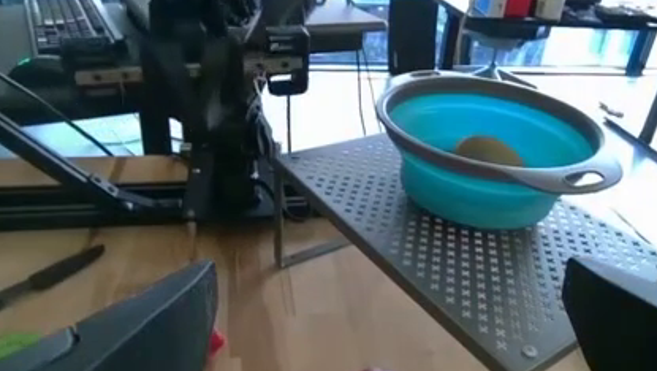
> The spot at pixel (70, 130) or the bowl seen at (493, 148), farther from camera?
The spot at pixel (70, 130)
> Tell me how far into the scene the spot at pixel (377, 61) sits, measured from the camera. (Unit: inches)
139.2 in
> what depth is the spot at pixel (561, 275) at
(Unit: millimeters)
383 mm
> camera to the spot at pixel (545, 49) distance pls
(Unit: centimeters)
367.4 cm
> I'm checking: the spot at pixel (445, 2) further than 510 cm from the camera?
No
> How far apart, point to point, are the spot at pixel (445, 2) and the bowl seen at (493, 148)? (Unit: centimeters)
216.6 cm
